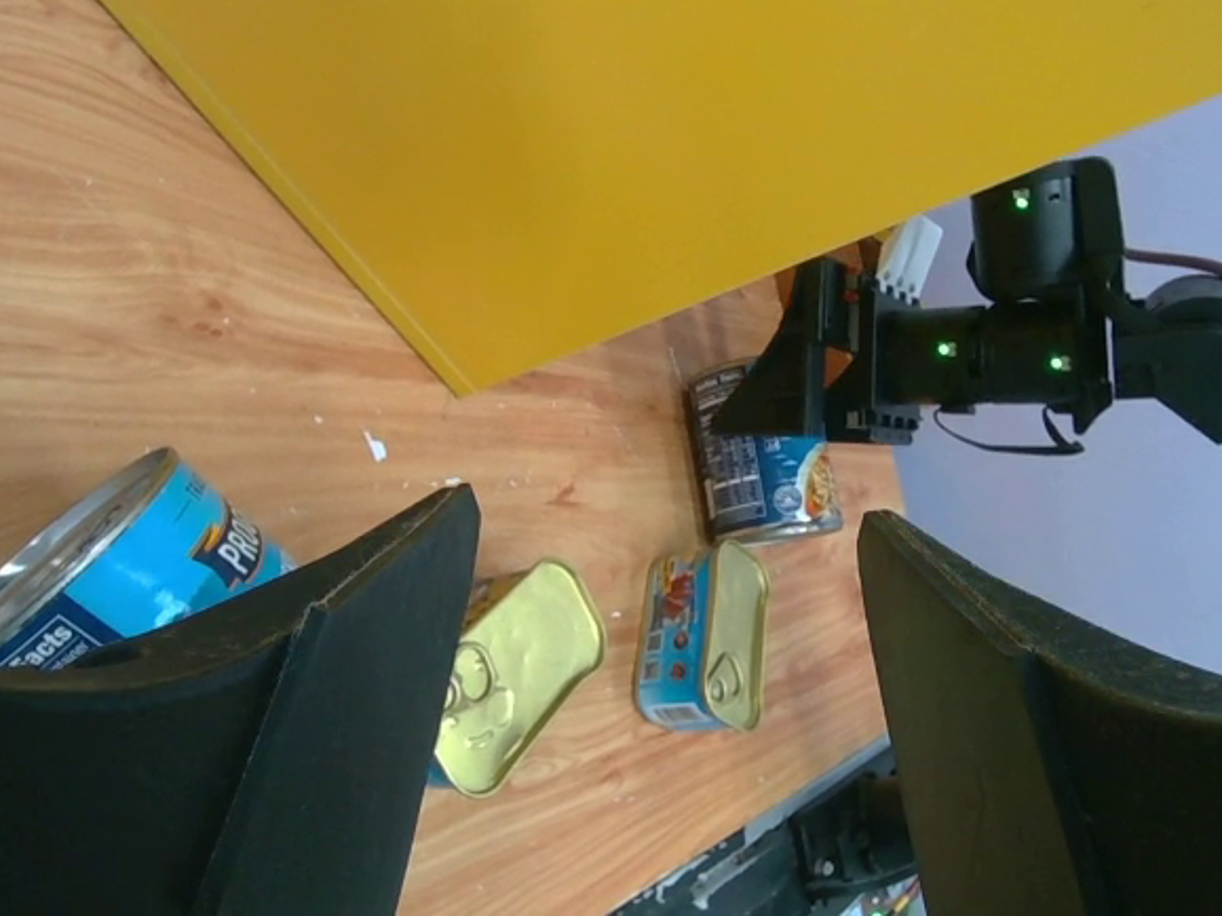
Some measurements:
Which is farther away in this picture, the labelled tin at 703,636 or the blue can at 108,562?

the labelled tin

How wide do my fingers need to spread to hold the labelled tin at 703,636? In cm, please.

7.0 cm

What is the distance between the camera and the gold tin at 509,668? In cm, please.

32.2 cm

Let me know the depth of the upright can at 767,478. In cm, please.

50.4 cm

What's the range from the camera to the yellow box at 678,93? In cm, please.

26.7 cm

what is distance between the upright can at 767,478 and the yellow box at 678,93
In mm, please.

282 mm

